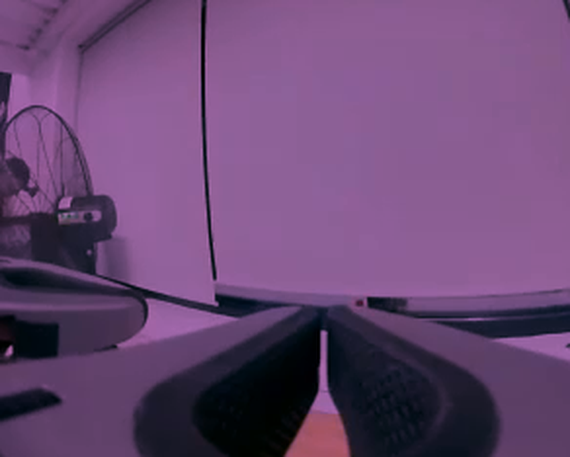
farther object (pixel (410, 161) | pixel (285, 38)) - pixel (285, 38)
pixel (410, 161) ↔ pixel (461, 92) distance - 32.9 centimetres
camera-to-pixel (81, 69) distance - 229.2 centimetres
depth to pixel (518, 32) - 73.3 centimetres
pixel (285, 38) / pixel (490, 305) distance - 158.7 centimetres
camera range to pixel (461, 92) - 89.7 centimetres
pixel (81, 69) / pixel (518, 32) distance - 333.1 centimetres
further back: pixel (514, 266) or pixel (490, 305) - pixel (490, 305)
